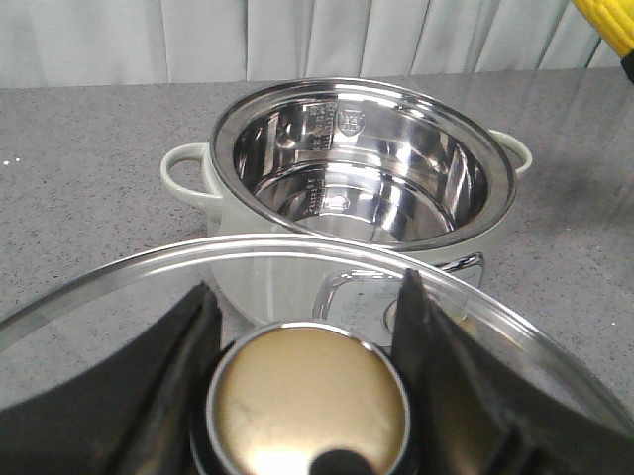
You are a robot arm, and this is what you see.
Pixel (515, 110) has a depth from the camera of 77 centimetres.
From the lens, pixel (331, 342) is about 10 centimetres away.
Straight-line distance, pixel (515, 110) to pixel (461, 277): 54 centimetres.
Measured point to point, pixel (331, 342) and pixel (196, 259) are 10 centimetres apart.
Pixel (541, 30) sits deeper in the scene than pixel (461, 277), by 53 centimetres.
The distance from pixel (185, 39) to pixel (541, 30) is 61 centimetres.
